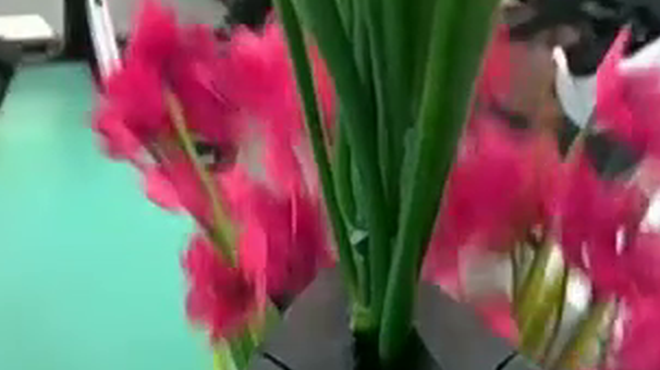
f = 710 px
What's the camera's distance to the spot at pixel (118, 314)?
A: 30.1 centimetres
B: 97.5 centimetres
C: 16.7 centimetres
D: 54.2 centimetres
D
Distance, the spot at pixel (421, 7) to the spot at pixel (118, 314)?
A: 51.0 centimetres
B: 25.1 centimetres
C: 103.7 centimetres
A
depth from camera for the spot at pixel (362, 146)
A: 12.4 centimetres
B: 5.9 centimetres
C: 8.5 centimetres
C
